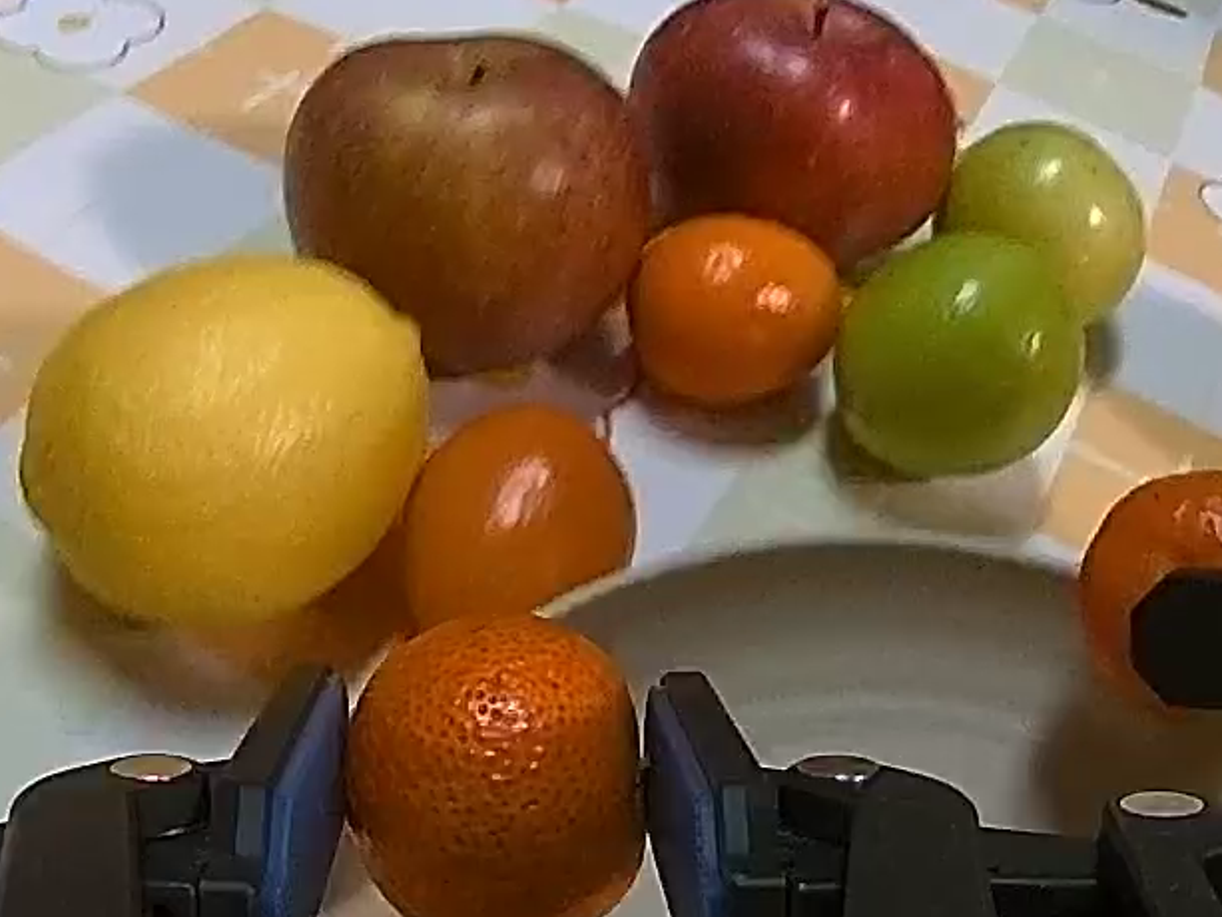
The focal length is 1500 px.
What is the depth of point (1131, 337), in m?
0.328
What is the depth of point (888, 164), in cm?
28.8
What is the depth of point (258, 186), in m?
0.321
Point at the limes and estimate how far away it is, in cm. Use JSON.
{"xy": [997, 321], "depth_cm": 26.1}
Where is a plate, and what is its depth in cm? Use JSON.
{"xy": [917, 660], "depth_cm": 23.4}
